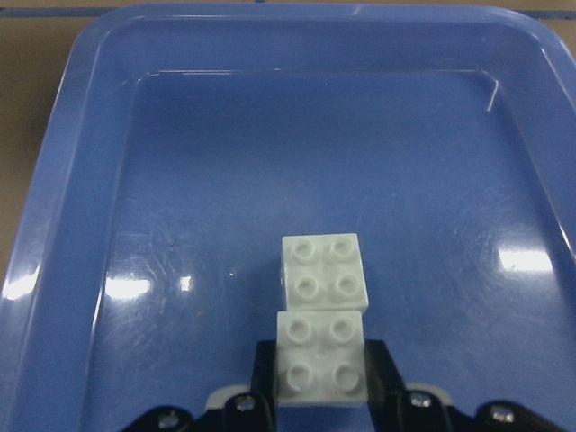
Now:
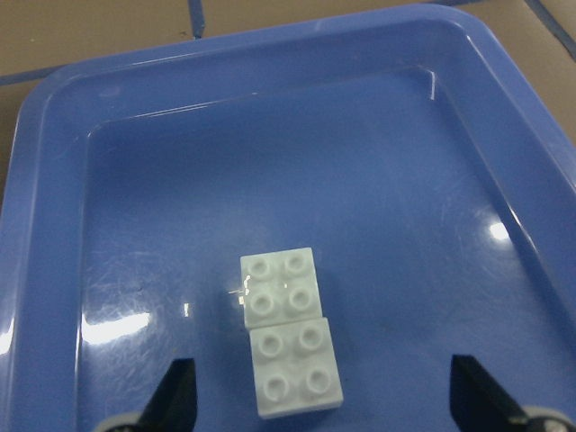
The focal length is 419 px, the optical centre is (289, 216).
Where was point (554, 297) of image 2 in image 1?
out of view
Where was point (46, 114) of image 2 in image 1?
[101, 50]
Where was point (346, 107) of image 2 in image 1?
[405, 100]
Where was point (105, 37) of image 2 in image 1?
out of view
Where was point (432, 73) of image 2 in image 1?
[496, 81]
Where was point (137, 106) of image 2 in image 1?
[191, 61]
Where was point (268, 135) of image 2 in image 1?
[322, 114]
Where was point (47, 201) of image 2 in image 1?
[90, 138]
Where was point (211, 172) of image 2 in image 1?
[258, 140]
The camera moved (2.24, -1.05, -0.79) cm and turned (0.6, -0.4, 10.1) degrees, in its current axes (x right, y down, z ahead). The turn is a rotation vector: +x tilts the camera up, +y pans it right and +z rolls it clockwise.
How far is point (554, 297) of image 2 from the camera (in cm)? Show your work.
In image 1: out of view, so can't triangulate
Estimated depth ~ 18.9 cm
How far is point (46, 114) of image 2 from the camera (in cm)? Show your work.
In image 1: (101, 50)
Lens distortion: small
Corrected for the turn = (101, 50) rotated by (-0.6, 0.4, -10.1) degrees = (80, 91)
Disparity in x = 80 - 46 = 34 px
Pixels from centre = 80 - 289 = -209 px
Depth = (focal length * move right - pixels from centre * move ahead) / disparity = (419 * 2.24 - (-209) * (-0.79)) / 34 = (938.56 - 165.11) / 34 = 773.45 / 34 = 22.7 cm
